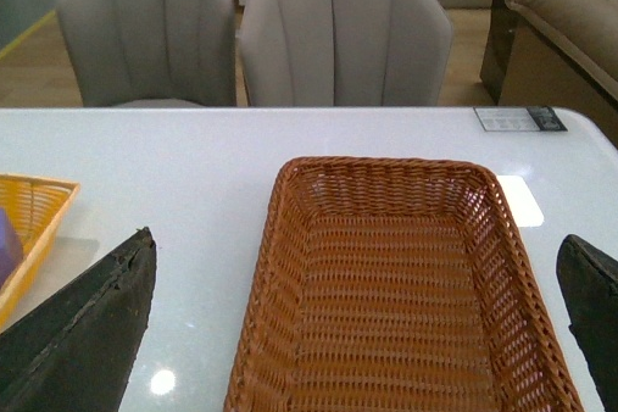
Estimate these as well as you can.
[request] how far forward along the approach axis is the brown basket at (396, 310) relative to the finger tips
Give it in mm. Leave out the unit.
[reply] 257
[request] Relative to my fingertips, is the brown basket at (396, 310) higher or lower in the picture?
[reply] lower
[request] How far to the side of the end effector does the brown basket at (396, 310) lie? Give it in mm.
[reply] 70 right
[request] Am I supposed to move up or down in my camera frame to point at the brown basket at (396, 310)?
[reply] down
